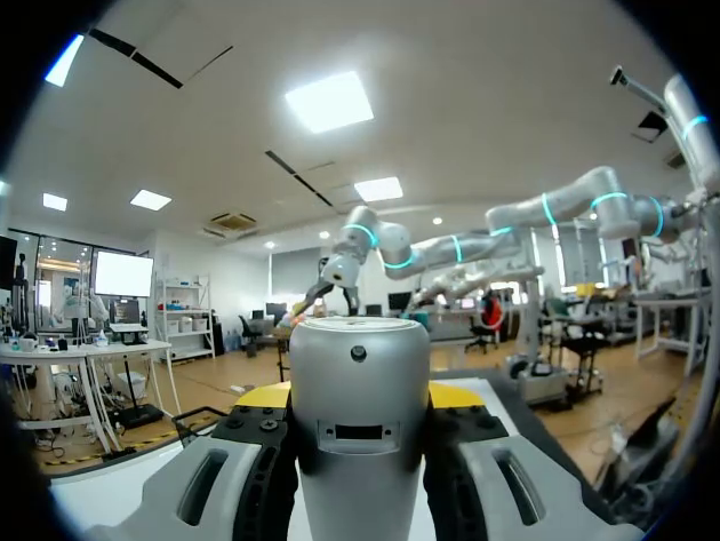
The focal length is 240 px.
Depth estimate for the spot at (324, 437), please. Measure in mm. 67 mm.
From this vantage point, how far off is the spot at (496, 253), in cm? 66.2 cm.
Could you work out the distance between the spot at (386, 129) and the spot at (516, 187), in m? 2.400 m.
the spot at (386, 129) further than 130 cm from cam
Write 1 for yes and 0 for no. 1
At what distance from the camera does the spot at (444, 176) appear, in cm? 302.8 cm.
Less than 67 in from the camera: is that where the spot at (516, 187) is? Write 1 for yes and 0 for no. 0
